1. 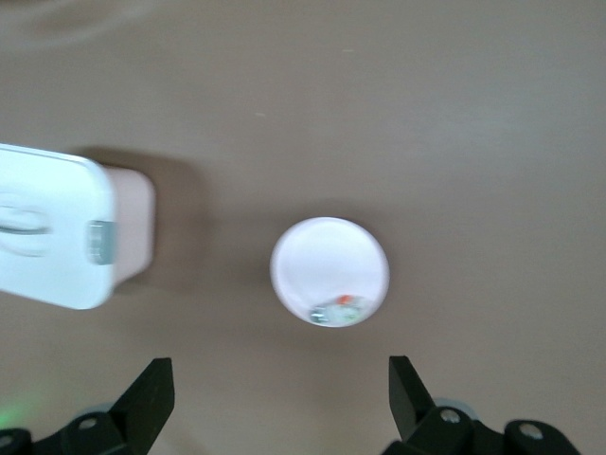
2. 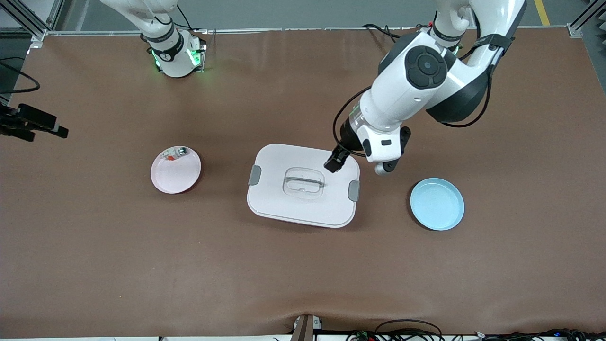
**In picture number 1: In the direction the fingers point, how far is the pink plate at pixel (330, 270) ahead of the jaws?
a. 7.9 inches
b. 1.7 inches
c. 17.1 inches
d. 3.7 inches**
c

